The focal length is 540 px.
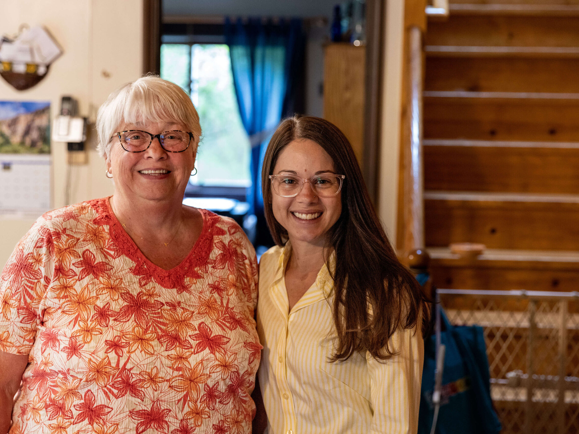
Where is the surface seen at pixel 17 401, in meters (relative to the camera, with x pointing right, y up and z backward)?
(-0.61, -0.42, -1.21)

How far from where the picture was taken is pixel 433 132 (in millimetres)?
3329

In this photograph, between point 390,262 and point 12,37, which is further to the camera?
point 12,37

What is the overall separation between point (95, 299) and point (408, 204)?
148cm

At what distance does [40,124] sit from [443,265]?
2180 mm

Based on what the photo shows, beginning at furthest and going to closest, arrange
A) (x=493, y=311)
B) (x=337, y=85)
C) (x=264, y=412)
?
(x=337, y=85) > (x=493, y=311) > (x=264, y=412)

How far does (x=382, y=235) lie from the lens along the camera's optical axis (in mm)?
1294

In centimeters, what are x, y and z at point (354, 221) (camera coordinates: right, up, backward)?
(15, -1, -128)

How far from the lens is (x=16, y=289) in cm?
117

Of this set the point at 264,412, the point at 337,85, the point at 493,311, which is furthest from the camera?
the point at 337,85

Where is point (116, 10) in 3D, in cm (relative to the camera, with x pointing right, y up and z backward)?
(-89, 106, -277)

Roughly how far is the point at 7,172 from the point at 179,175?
193cm

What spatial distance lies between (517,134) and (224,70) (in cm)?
526

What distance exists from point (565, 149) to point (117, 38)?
2504mm

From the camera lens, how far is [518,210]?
2.92m

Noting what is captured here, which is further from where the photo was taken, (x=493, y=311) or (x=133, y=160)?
(x=493, y=311)

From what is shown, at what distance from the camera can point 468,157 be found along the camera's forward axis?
3.15 metres

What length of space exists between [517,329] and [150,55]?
2.22 metres

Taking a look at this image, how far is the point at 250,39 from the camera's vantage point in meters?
7.49

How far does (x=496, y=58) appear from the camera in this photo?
3.35 m

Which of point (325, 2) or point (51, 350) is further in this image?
point (325, 2)

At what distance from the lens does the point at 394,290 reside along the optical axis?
1.21m

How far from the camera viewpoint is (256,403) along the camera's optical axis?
1.42 m
